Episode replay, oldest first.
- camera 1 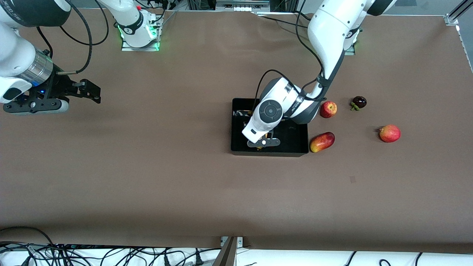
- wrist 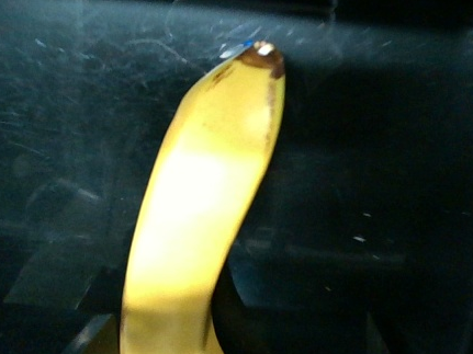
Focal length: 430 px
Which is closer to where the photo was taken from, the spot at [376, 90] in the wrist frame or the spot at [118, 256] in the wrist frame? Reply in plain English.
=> The spot at [376, 90] in the wrist frame.
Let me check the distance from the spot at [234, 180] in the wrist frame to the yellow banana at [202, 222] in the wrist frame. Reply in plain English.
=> They're about 1.8 centimetres apart.
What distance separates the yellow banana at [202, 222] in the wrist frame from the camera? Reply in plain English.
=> It's 14.6 centimetres away.
